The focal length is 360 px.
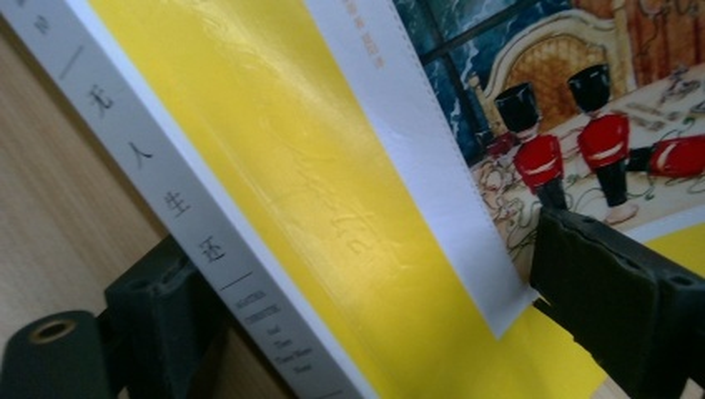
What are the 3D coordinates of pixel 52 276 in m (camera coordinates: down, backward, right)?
(0.018, -0.081, -0.068)

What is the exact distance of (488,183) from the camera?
4.25 inches

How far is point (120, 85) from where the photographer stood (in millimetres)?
67

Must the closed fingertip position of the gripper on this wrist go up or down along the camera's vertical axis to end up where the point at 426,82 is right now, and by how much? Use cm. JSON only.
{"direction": "up", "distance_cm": 3.9}

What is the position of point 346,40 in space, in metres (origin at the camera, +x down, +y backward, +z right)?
(-0.042, -0.094, -0.001)

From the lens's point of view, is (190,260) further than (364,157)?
No

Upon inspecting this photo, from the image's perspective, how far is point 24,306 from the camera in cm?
7.6

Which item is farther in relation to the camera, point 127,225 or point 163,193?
point 127,225

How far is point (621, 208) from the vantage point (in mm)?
107

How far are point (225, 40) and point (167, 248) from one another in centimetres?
5.0

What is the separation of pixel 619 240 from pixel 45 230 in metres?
0.13

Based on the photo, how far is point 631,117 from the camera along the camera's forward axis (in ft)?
0.33

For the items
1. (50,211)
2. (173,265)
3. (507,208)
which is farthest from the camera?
(507,208)

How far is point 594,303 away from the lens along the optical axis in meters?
0.07

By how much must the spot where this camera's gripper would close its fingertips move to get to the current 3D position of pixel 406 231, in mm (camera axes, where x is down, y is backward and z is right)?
(3, 11, 6)

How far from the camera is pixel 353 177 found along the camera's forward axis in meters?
0.10

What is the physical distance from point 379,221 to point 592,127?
0.07m

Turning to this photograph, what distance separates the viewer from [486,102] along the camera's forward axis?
0.10m

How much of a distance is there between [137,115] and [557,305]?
0.328 feet

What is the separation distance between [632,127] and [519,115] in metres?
0.03

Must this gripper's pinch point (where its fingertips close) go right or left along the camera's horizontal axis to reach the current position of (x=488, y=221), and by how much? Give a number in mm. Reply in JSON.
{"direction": "right", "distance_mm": 32}

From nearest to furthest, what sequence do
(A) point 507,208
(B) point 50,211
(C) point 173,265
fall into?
1. (C) point 173,265
2. (B) point 50,211
3. (A) point 507,208

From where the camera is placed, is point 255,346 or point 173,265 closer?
point 173,265

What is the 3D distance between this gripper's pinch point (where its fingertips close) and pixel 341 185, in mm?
23

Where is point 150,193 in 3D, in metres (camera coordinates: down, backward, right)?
(-0.001, -0.072, -0.040)

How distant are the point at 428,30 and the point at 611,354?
0.09 metres

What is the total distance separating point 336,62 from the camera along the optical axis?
0.310 feet
